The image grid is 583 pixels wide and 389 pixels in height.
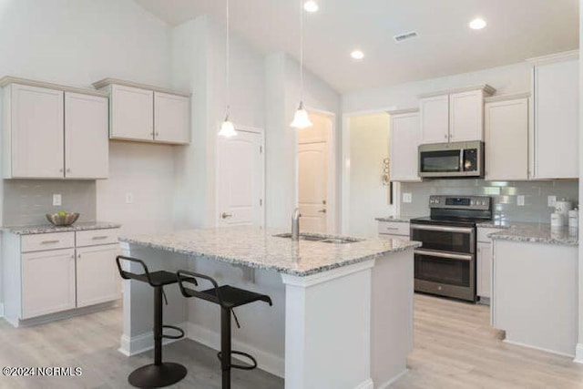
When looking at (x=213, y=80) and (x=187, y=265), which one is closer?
(x=187, y=265)

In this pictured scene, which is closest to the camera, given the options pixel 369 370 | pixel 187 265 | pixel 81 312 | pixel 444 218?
pixel 369 370

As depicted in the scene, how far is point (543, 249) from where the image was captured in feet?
10.3

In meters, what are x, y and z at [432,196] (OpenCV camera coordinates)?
(1.74, 0.02, 5.18)

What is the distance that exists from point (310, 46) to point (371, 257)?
11.1 feet

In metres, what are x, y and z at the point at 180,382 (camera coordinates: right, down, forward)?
(-0.72, 1.22, 2.71)

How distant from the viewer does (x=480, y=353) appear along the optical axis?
3.16 meters

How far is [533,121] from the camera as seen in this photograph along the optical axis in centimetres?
367

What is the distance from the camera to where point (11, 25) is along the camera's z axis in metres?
4.03

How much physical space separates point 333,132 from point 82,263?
142 inches

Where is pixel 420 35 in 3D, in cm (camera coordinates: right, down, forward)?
(134, -166, 434)

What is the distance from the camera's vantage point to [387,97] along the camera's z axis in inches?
221

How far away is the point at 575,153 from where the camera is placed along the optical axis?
356 cm

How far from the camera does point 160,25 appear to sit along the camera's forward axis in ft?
16.8

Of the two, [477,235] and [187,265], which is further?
[477,235]

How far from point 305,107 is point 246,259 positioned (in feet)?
11.9

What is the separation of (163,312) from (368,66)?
3.70 meters

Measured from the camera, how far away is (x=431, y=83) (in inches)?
205

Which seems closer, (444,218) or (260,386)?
(260,386)

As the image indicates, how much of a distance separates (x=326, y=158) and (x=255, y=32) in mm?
2061

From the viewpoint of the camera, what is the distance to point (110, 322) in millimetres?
3891

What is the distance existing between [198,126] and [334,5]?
1997 millimetres

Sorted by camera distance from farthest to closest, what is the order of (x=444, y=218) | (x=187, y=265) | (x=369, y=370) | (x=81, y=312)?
(x=444, y=218), (x=81, y=312), (x=187, y=265), (x=369, y=370)
